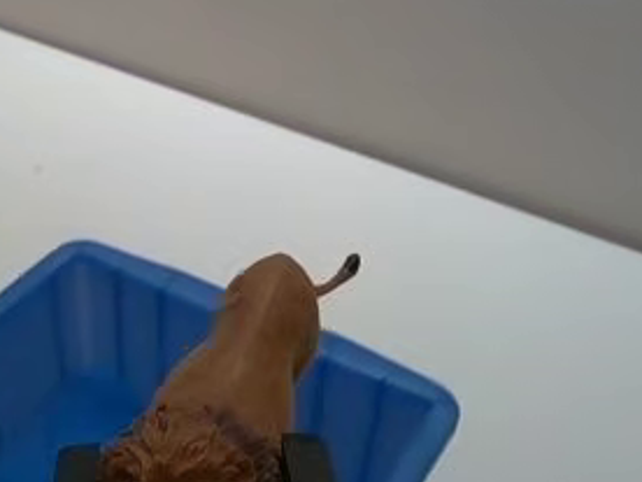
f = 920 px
Q1. Please determine whether the lion @ 233,385 is closer to the camera than point 582,224. Return a boolean.
A1. true

Q2. Length of the straight line joining the lion @ 233,385 and point 582,224? In inches, please.
A2. My estimate is 17.0 in.

Q3. Please report the distance between the lens and point 59,436. In inches, please.
A3. It's about 15.1 in away.

Q4. quick q: point 526,448 farther from cam than point 250,292? Return a boolean.
A4. true

Q5. Which is further off, point 522,376 or point 191,101?
A5. Point 191,101 is farther.

Q6. What is the distance between point 461,438 and point 250,292, measured point to point? In inches, please.
A6. About 9.5 in apart.

Q7. Point 461,438 is how far from the camera? In inches, please.
A7. Roughly 16.5 in from the viewpoint.

